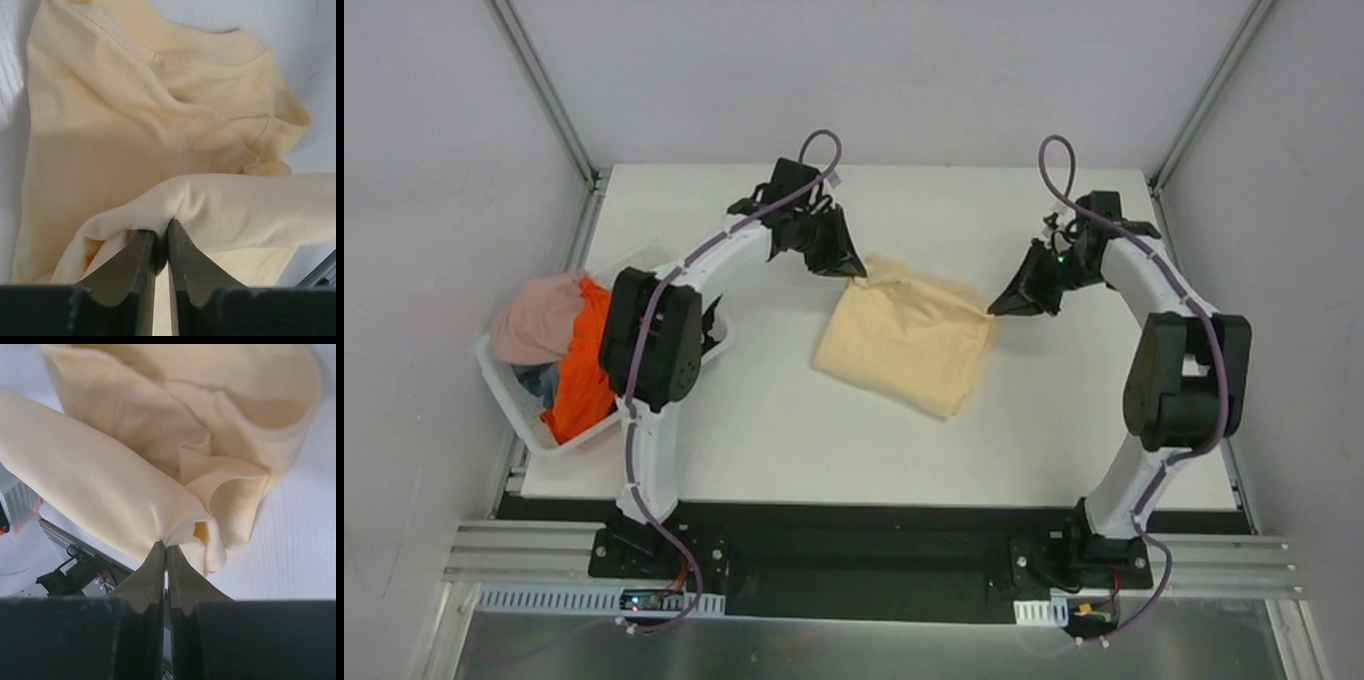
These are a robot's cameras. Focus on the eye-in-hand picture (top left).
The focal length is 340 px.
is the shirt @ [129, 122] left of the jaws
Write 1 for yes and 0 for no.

1

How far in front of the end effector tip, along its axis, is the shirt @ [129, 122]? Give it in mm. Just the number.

93

